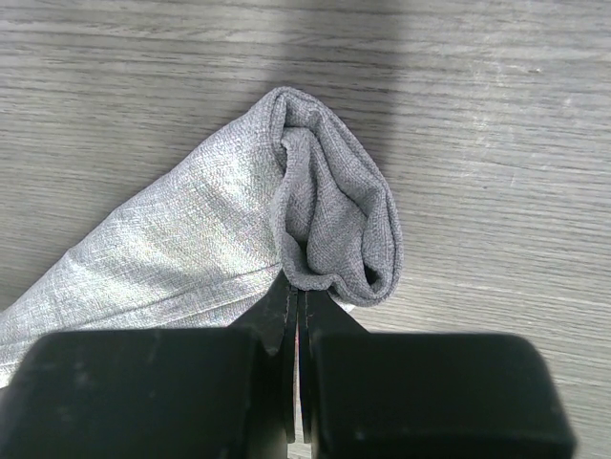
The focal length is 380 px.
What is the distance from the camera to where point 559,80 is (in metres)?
0.10

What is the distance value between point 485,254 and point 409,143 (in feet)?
0.17

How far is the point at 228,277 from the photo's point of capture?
159 millimetres

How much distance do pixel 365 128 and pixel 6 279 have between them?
0.716 feet

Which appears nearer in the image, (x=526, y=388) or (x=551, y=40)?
(x=526, y=388)

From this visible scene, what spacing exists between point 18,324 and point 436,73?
23.1cm

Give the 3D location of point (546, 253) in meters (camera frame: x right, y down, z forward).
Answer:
(0.086, 0.009, 0.133)

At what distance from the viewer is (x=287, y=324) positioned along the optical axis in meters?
0.09

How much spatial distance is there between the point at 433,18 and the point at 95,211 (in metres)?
0.15

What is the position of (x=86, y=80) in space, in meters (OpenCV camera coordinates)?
(-0.075, -0.051, 0.127)

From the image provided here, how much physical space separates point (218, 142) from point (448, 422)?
0.11 m

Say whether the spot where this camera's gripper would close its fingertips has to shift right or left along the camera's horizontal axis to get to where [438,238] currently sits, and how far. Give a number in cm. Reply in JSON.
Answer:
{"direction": "right", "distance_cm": 5.1}

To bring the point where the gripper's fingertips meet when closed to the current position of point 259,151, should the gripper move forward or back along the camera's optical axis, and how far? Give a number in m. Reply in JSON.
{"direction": "back", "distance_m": 0.027}

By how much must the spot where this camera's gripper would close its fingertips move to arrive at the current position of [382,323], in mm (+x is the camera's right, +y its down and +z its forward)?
(37, 25, 22)

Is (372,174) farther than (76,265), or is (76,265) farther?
(76,265)

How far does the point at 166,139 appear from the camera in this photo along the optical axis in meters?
0.13

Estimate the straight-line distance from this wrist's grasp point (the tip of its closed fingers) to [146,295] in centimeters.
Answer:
7.4

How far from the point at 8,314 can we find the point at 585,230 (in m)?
0.27

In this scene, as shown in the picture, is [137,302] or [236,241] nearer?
[236,241]

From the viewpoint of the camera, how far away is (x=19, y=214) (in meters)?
0.17

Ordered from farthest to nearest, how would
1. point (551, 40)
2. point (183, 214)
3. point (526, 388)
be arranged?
point (183, 214) → point (551, 40) → point (526, 388)

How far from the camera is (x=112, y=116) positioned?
0.437ft

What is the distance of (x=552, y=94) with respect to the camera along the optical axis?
0.10m

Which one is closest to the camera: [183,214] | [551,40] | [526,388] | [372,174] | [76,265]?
[526,388]

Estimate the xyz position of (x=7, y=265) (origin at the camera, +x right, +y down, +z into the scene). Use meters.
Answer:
(-0.163, 0.020, 0.201)

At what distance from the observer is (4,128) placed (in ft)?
0.48

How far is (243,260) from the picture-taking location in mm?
152
